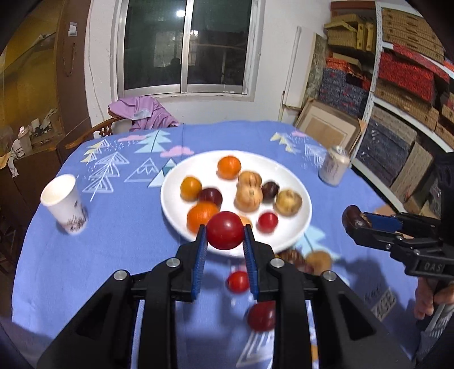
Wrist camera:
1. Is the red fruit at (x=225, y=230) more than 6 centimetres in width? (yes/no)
no
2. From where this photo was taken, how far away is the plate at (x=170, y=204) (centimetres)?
26.0 centimetres
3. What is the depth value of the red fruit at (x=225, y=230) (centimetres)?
10.8 centimetres
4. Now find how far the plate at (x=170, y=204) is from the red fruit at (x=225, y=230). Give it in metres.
0.173 metres
